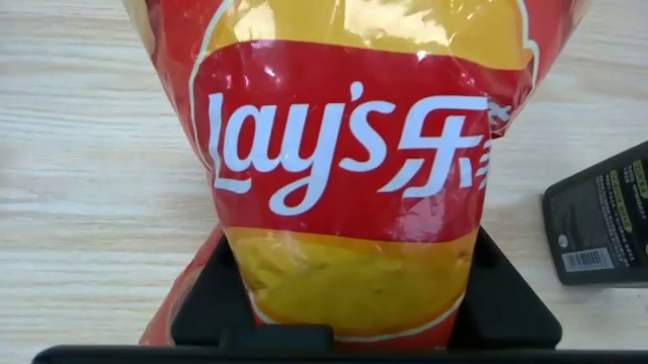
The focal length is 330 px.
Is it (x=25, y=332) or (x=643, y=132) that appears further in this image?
(x=643, y=132)

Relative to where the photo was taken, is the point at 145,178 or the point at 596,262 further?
the point at 145,178

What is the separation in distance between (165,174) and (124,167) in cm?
2.9

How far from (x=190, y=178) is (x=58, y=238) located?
0.09 meters

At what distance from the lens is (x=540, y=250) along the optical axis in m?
0.21

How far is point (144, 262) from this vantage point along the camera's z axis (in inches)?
7.96

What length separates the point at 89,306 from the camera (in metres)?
0.19

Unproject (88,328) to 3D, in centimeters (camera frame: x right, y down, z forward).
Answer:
(-13.6, 8.5, 19.0)

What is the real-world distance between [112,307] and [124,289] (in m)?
0.01

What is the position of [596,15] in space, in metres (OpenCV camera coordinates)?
(0.227, -0.139, 0.270)

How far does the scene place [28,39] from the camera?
25.1 cm

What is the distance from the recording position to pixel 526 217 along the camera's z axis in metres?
0.22

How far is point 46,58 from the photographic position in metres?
0.25

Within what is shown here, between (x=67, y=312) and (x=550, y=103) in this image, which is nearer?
(x=67, y=312)

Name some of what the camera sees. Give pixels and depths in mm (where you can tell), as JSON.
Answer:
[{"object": "chips bag", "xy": [349, 192]}, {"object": "black box", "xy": [603, 228], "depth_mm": 173}]

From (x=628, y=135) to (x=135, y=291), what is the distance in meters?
0.36

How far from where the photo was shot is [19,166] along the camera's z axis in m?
0.22

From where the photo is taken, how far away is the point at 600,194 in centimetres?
17.5
